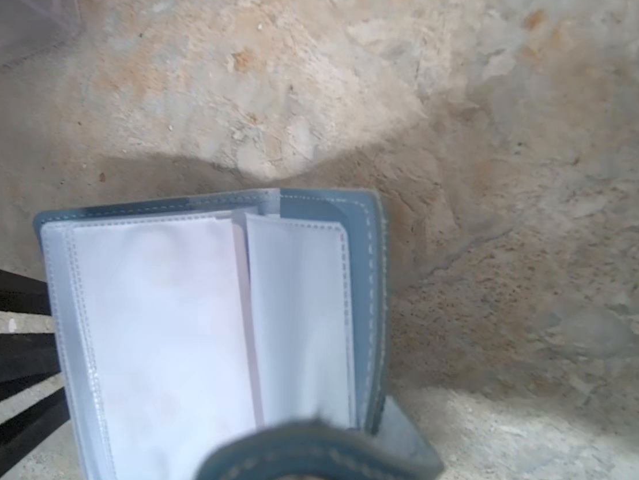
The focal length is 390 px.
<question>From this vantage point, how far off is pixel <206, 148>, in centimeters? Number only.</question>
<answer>15.2</answer>
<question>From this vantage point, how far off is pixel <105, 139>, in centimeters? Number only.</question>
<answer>17.7</answer>
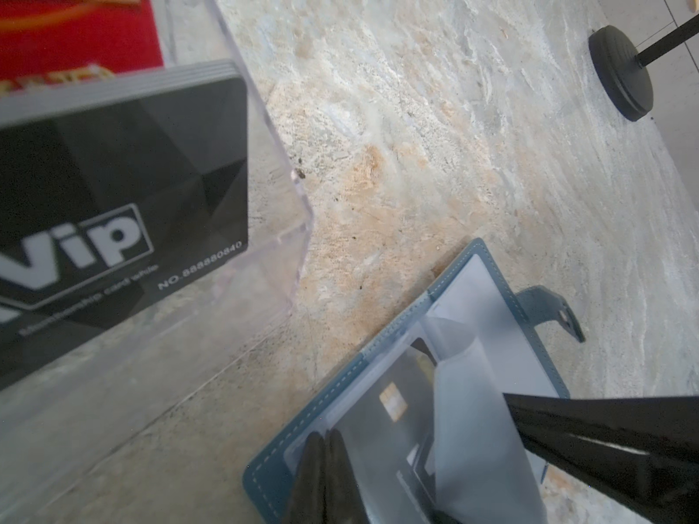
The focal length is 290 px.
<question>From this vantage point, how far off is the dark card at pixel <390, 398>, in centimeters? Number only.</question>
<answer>11.0</answer>
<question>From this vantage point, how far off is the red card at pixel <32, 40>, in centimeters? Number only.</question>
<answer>4.8</answer>
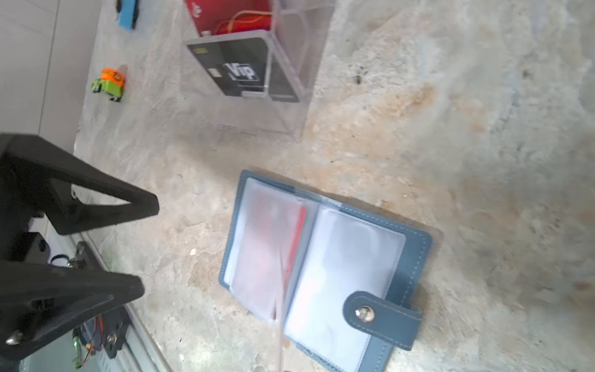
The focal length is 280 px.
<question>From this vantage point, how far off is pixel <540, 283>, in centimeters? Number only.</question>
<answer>14.2</answer>
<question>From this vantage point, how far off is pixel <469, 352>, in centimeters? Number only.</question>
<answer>15.1</answer>
